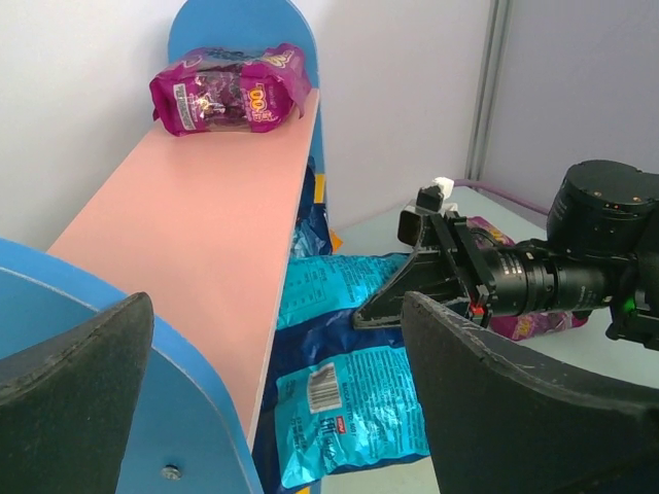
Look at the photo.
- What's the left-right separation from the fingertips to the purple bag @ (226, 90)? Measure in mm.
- It's 56 mm to the left.
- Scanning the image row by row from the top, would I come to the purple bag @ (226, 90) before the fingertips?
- Yes.
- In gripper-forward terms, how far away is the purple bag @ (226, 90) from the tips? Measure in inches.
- Still 13.7 in.
